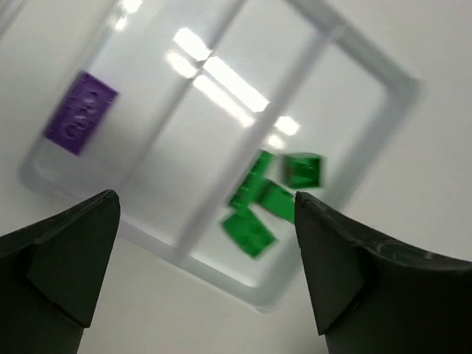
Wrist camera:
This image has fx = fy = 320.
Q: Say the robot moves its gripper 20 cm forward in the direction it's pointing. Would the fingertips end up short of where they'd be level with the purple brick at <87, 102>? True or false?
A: false
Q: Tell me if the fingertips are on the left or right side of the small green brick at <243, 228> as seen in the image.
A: left
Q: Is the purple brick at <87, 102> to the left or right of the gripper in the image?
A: left
